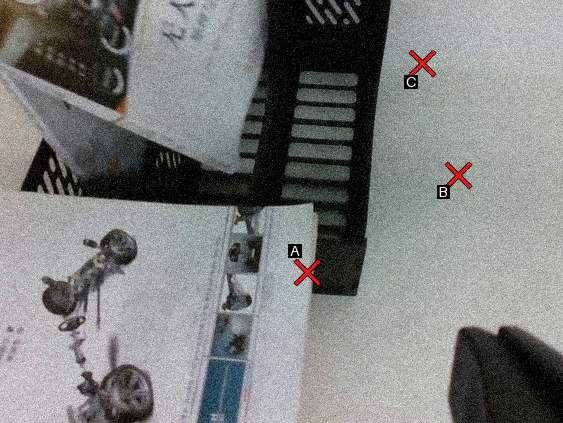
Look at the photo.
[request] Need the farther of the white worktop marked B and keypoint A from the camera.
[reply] the white worktop marked B
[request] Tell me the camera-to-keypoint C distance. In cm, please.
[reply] 56.3 centimetres
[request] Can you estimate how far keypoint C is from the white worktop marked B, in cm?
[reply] 14.1 centimetres
